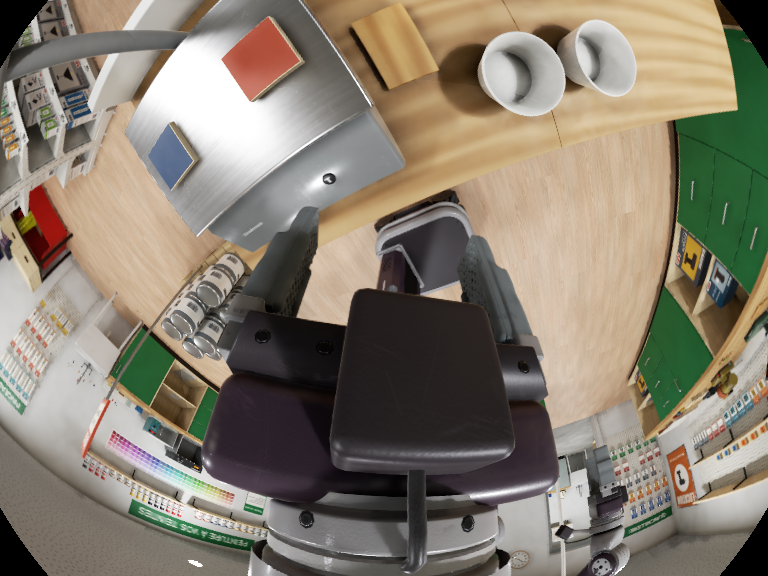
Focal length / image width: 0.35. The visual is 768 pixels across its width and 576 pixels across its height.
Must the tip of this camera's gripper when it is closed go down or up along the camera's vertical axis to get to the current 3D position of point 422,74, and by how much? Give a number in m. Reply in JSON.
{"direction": "up", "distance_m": 0.236}

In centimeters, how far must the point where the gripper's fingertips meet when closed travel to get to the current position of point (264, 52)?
23.6

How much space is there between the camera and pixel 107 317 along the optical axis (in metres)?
2.20

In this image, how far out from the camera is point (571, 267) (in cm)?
140.2

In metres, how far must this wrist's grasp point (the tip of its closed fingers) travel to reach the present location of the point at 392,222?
1.06

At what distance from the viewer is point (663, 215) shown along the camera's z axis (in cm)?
102.6

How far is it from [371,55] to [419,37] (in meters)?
0.07

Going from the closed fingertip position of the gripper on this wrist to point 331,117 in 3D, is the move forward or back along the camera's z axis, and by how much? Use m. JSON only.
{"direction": "forward", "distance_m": 0.071}

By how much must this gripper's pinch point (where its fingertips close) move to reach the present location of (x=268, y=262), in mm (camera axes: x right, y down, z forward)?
(-53, 18, -53)

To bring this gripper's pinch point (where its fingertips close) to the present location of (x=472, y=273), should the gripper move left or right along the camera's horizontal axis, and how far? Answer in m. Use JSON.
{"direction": "right", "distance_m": 0.043}

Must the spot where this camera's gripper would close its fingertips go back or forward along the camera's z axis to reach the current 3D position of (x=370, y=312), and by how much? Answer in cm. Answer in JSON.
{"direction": "back", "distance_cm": 10.4}

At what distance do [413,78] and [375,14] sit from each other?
104mm

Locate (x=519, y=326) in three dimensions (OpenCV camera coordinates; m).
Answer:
(0.056, 0.016, 0.100)

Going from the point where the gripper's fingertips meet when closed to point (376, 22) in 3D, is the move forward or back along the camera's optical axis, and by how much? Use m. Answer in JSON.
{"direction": "forward", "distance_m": 0.055}

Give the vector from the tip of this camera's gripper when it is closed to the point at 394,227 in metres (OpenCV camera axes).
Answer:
(0.040, -0.234, 0.981)

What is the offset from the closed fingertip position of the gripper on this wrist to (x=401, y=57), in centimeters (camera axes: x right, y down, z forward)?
(1.6, -25.5, 8.6)

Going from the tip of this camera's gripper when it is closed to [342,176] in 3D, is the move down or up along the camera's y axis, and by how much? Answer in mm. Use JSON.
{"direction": "up", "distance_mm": 112}

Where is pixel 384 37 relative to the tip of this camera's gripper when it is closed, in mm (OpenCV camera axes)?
(-5, -278, 69)

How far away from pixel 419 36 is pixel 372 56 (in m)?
0.07

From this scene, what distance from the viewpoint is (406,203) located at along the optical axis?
0.39m
